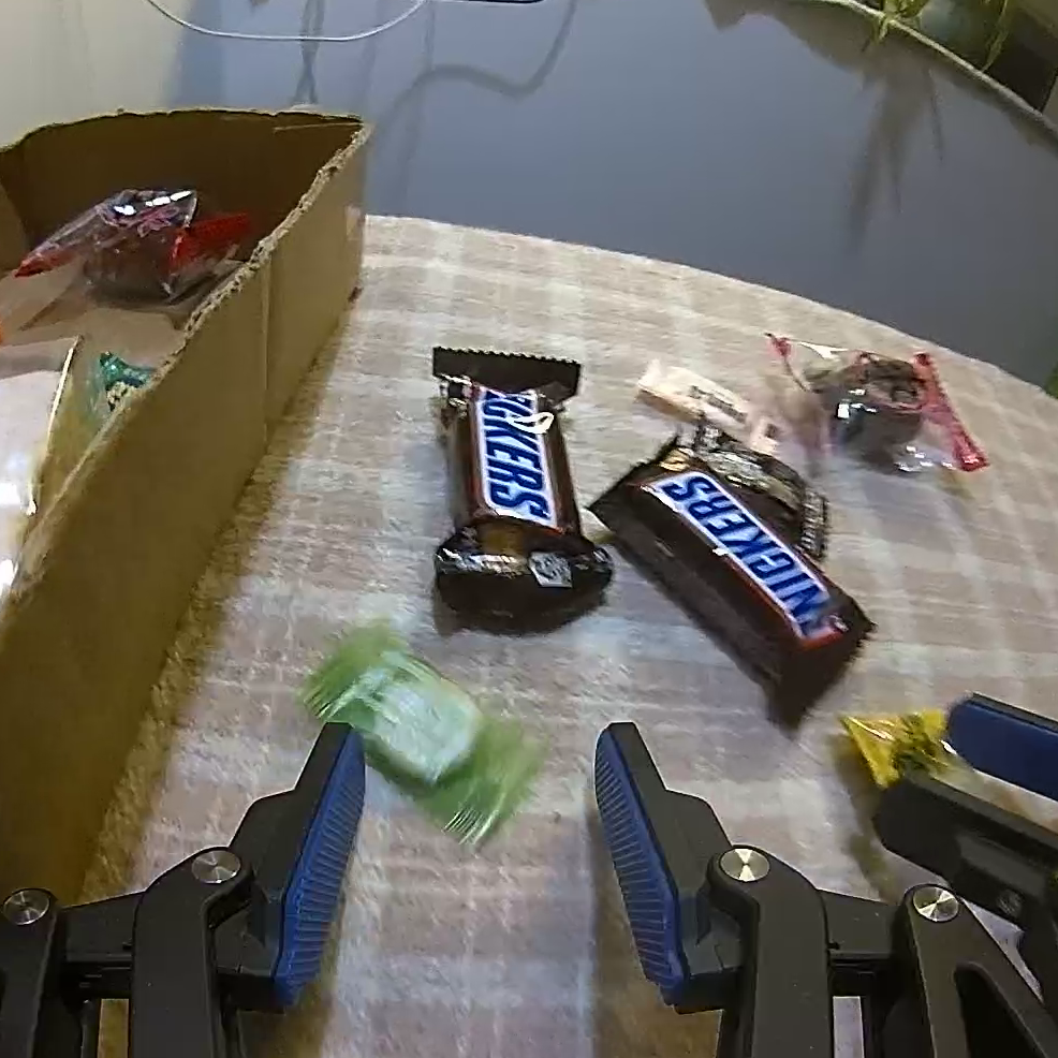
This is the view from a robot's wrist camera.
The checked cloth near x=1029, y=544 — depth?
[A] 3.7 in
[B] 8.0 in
[B]
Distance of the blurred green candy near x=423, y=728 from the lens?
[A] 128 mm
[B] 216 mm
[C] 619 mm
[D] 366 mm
[A]
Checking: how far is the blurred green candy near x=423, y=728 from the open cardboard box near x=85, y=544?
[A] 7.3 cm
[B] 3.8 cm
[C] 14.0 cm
[A]
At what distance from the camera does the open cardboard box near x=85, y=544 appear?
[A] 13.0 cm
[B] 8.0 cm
[B]
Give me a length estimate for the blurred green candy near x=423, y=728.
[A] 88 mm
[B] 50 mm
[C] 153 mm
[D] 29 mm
[B]
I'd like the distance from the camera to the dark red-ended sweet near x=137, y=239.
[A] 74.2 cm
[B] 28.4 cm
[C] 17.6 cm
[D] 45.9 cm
[C]
